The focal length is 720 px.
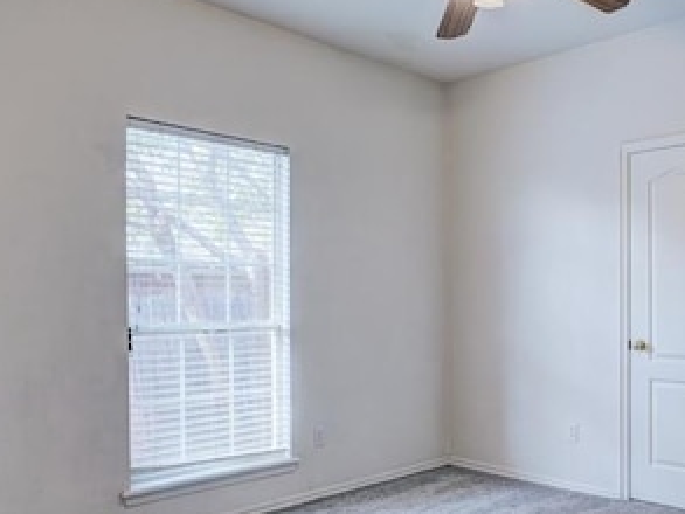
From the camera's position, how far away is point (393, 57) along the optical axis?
4.81 meters

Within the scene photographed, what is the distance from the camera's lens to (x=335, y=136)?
15.3 feet

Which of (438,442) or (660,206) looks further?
(438,442)

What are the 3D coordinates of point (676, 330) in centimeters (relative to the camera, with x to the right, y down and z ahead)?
(191, 42, 384)

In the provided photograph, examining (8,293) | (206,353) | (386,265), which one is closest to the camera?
(8,293)

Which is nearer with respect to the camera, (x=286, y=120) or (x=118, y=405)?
(x=118, y=405)

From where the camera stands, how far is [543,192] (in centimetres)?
463

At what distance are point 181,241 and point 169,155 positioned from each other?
1.47ft

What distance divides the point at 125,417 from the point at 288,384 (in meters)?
0.96

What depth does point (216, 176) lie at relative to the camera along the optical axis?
4.17 m

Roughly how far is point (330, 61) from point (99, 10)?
1395mm

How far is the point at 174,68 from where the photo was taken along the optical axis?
158 inches

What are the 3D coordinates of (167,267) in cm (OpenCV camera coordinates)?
(-87, 6, 396)

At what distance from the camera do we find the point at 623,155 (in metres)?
4.16

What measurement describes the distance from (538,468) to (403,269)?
1625mm

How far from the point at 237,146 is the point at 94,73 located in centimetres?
80

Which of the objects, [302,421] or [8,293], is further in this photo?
[302,421]

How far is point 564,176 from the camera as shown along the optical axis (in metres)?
4.50

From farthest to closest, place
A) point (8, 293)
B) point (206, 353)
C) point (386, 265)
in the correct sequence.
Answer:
1. point (386, 265)
2. point (206, 353)
3. point (8, 293)

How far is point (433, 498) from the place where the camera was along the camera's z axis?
4.28 m

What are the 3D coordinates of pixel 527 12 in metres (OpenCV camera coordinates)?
(1.03, -1.35, 3.96)

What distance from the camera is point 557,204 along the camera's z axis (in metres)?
4.54

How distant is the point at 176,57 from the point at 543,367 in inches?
111
